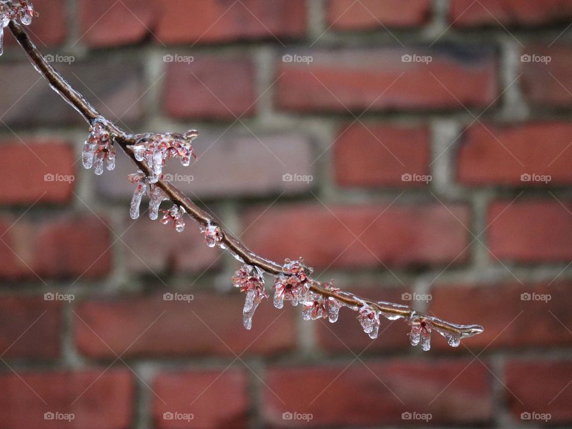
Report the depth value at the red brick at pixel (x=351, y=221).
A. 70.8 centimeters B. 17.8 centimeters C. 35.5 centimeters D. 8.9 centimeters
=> A.
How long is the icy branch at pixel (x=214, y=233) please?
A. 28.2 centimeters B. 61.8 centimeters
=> A.
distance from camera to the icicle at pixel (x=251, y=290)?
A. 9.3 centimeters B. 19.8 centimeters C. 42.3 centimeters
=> C.
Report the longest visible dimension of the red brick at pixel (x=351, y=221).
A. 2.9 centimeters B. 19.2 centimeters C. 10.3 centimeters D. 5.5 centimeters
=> B.
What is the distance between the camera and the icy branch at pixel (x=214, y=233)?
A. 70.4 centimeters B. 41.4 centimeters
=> B.
